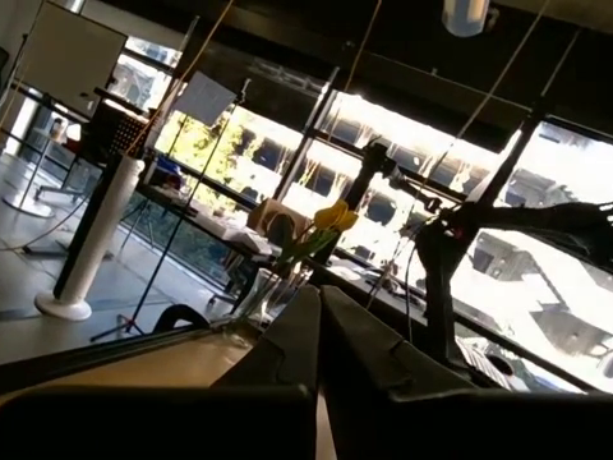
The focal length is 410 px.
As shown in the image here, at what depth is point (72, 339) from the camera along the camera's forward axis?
1.964m

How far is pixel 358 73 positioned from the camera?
361.0cm

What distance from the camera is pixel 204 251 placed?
11.502 ft

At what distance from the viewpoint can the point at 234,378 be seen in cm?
6.0

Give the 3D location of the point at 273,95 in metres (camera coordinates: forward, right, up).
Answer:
(3.778, -0.307, 1.230)

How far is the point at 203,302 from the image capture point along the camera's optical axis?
3246mm

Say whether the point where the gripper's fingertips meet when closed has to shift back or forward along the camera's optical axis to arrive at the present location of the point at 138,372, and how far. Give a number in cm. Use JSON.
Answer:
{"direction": "forward", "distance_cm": 40.0}

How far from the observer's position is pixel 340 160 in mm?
3663

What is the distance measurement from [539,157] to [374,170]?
2.637 metres

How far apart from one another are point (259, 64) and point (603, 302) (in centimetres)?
338.4

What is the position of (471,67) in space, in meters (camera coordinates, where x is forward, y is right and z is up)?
(3.349, 1.285, 1.275)

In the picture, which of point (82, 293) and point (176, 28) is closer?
point (82, 293)

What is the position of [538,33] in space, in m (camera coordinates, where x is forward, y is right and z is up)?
(3.239, 1.728, 1.470)

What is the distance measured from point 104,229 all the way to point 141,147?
0.503 metres

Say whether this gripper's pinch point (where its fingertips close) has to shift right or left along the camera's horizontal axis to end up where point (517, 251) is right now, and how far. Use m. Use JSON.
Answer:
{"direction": "right", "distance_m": 1.634}

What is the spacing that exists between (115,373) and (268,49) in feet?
12.558

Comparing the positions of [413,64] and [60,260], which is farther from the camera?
[413,64]

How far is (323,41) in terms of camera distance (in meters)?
3.693

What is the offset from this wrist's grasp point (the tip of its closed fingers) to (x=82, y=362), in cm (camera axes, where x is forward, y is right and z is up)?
(35.0, -26.4, -13.5)

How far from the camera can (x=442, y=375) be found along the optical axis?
6.3 centimetres

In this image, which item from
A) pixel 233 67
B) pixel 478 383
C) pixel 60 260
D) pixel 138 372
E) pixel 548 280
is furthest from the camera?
pixel 233 67

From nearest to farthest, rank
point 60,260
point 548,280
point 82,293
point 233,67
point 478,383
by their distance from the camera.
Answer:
point 478,383 < point 82,293 < point 60,260 < point 548,280 < point 233,67

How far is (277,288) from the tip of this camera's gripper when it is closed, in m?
0.697

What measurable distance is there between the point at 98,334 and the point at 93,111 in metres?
1.361

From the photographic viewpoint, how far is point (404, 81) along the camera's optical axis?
351.2cm

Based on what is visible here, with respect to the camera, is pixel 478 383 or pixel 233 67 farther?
pixel 233 67

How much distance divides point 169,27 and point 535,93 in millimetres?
3419
